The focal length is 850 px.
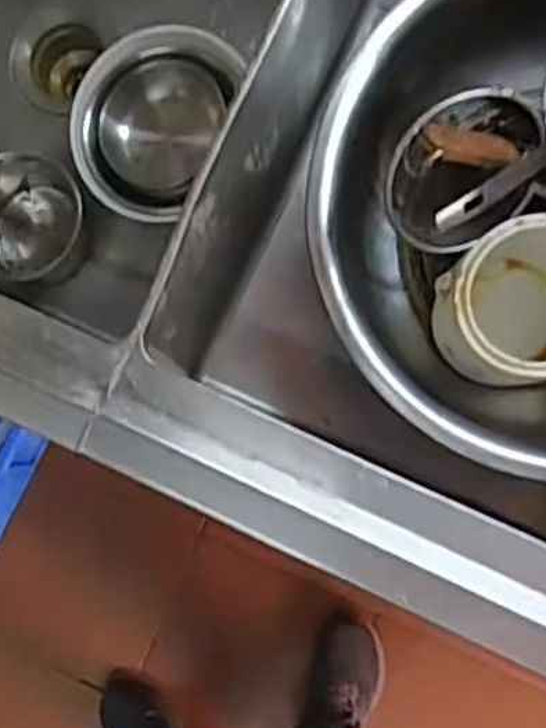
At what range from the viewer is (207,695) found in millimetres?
1339

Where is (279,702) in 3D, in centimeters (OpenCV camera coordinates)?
(0.9, 55.8, 135.4)

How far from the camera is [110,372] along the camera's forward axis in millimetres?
572

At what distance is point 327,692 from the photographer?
1.249 metres

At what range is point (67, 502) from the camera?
1.348m

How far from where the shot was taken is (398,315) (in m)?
0.838

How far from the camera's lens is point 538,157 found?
27.30 inches

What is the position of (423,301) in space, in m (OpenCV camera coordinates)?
(0.139, -0.054, 0.848)

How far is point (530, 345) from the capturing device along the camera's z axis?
825 millimetres

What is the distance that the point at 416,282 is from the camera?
0.850 meters

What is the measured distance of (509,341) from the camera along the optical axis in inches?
32.75

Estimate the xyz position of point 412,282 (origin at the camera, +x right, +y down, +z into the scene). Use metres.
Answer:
(0.129, -0.073, 0.851)

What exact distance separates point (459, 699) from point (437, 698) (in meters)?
0.034

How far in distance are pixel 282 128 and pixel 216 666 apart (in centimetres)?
92.5

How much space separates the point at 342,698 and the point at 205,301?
0.753 m
